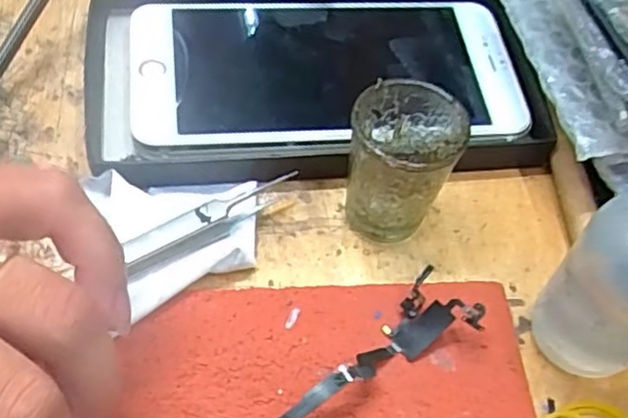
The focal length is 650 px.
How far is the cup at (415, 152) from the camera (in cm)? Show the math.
Endpoints: (400, 79), (400, 241)
Real span ≈ 5.4 cm
Span in pixels = 241 - 79 = 162 px
Distance from the camera = focal length · real span / span in pixels = 650 · 5.4 / 162 = 21.7 cm
